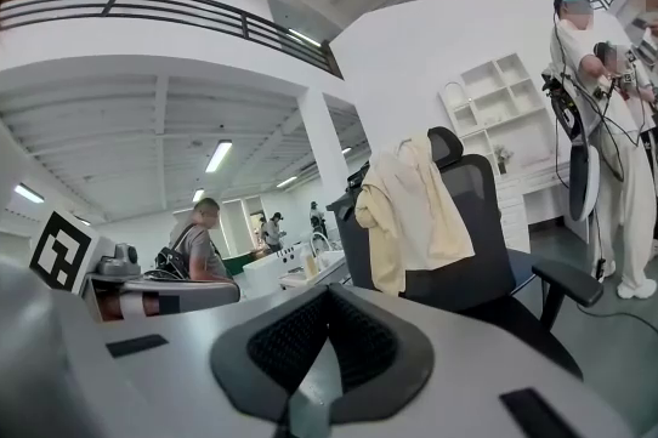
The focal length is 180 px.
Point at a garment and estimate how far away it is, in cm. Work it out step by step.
Position in the image: (412, 208)
Edges: (368, 230), (450, 196)
Apparent size = sqrt((450 - 368)^2 + (230 - 196)^2) = 89 px
Actual size: about 31.3 cm
Distance from the camera = focal length * actual size / apparent size = 180 * 31.3 / 89 = 63.3 cm
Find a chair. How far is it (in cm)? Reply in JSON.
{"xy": [488, 246], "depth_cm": 50.9}
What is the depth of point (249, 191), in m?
5.39
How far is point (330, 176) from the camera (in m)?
1.92
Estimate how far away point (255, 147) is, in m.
3.55
